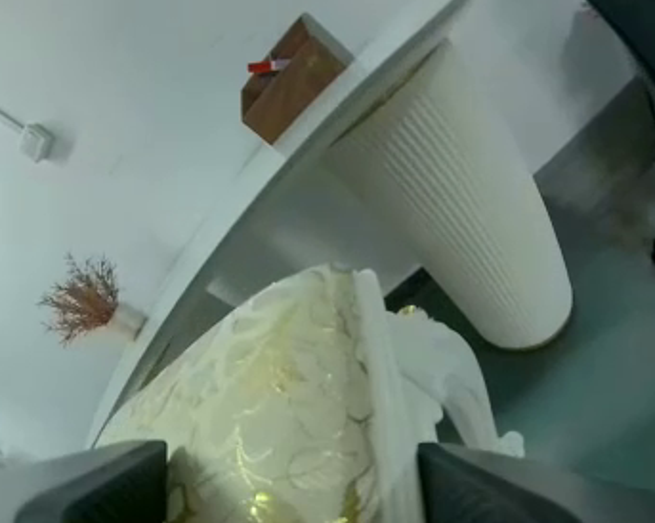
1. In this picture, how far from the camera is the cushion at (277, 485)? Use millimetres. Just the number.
62
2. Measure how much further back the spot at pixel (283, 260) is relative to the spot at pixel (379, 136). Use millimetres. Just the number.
574
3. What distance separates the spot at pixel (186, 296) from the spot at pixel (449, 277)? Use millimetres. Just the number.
491
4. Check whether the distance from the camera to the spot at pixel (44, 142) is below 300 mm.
No.
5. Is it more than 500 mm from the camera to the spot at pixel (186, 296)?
No.
